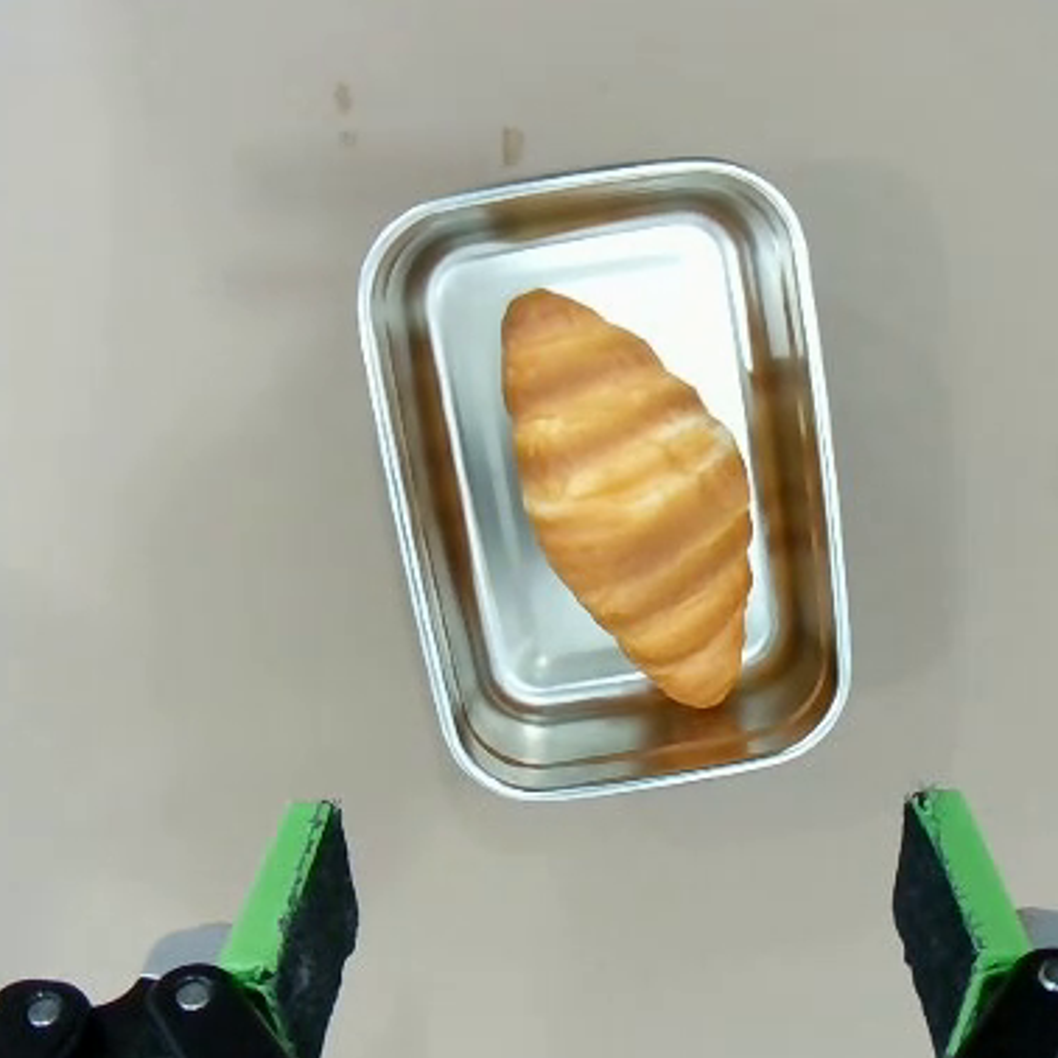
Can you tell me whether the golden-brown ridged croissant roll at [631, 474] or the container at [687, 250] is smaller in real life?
golden-brown ridged croissant roll
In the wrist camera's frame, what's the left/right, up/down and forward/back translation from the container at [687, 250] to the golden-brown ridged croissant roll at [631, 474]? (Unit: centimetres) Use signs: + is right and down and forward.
(-2.0, 7.5, -2.4)
